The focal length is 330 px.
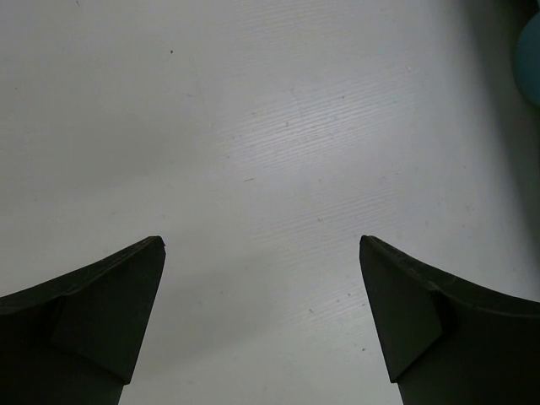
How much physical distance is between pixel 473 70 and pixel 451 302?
37.1cm

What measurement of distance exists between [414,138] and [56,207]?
1.177ft

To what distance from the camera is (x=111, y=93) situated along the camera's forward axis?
30.4 centimetres

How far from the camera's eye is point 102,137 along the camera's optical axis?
0.30m

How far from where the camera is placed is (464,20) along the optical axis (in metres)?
0.35

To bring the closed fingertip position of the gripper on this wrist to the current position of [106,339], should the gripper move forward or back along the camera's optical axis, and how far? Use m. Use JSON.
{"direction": "back", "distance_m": 0.050}

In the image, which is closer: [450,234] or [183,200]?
[183,200]

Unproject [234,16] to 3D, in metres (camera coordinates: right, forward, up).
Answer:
(-0.037, 0.316, 0.184)

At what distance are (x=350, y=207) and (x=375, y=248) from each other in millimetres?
217

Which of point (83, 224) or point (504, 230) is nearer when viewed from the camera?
point (83, 224)

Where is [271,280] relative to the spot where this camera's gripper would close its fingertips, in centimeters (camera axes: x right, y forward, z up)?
(0.5, 18.3, -5.7)

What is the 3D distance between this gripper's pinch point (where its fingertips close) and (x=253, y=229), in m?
0.18

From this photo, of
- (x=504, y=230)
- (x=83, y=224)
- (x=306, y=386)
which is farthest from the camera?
(x=504, y=230)

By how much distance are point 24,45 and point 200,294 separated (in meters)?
0.28

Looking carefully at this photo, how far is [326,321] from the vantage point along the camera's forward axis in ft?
1.12

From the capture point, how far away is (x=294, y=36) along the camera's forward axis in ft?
1.07

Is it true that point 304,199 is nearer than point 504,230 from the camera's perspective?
Yes

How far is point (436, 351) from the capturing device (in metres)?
0.08

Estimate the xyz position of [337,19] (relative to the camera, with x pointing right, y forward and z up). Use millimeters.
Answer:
(66, 330, 189)

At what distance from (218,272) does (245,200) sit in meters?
0.08

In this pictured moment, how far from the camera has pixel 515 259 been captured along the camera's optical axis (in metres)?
0.37

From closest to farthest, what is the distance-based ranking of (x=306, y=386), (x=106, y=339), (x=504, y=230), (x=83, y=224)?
(x=106, y=339)
(x=83, y=224)
(x=306, y=386)
(x=504, y=230)

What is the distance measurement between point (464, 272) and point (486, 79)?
0.21m

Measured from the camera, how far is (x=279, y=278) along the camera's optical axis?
33.3 cm

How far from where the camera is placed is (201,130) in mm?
316

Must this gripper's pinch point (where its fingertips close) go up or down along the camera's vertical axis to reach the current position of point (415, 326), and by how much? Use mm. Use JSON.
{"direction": "down", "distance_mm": 18}

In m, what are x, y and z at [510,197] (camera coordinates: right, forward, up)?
(0.267, 0.365, 0.011)
